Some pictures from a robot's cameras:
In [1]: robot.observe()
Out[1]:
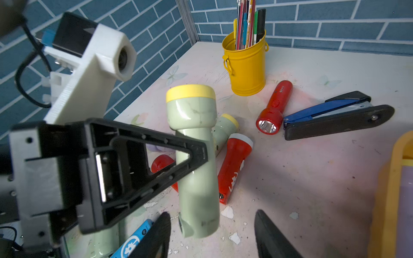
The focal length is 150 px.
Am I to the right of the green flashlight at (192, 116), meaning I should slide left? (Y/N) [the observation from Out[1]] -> Y
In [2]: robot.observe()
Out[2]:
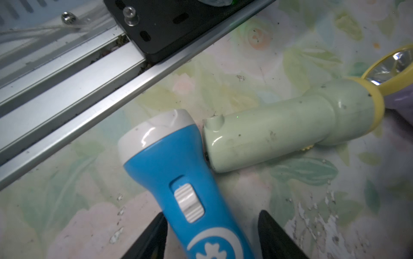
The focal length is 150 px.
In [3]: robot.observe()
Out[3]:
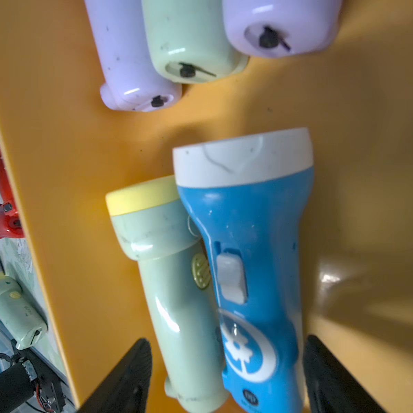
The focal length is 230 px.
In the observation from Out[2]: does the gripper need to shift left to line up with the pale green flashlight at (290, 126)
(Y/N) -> N
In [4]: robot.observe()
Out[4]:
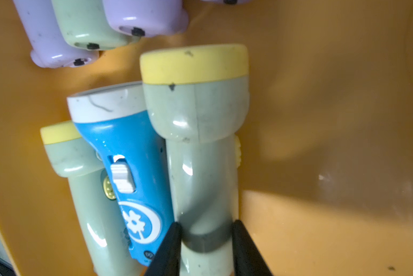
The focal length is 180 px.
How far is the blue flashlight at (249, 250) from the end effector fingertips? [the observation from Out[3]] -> My estimate: 1.7 inches.
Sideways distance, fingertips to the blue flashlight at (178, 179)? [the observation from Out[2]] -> It comes to 0.7 inches to the left.
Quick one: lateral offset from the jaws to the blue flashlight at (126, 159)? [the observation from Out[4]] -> Estimate: 1.5 inches to the left.
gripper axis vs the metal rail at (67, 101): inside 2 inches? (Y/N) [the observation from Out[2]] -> N
